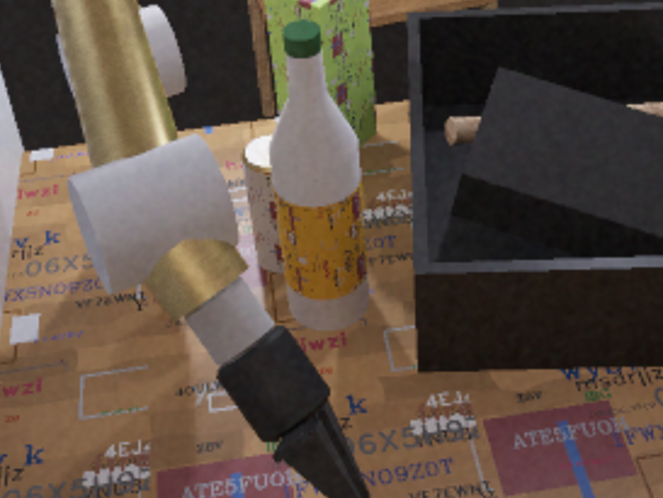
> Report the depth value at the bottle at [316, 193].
about 0.997 m
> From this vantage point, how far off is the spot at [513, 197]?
about 1.059 m
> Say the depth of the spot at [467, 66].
about 1.305 m
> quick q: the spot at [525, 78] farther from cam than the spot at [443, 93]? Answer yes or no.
no
